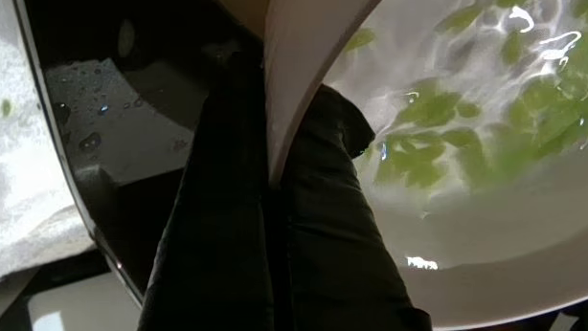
As seen in the photo, which lies farther from the camera: point (513,166) or point (42,201)? Format: JSON
Answer: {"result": "point (42,201)"}
What's the camera's distance to point (60,323)? (Unit: inches) Format: JSON
Answer: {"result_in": 15}
quick q: point (441,165) farther from cam than point (472,33)? Format: JSON
Answer: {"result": true}
Point (443,259) is less than 6.4 inches from camera, true? Format: JSON
Answer: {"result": false}
